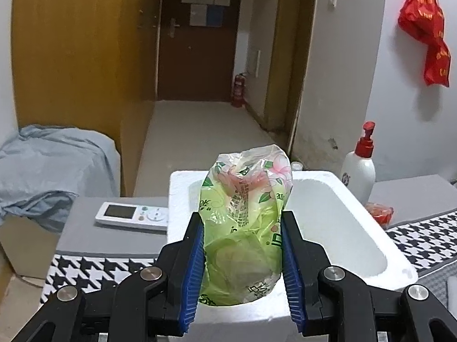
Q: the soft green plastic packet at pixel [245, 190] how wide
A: 30mm
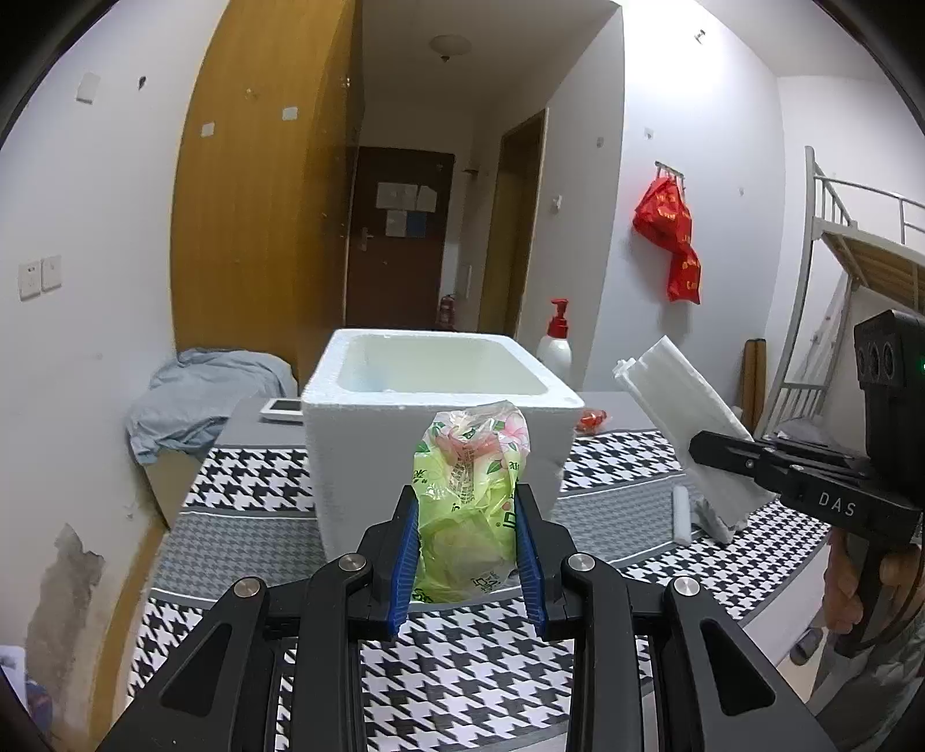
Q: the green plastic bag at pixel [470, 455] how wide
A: 30mm
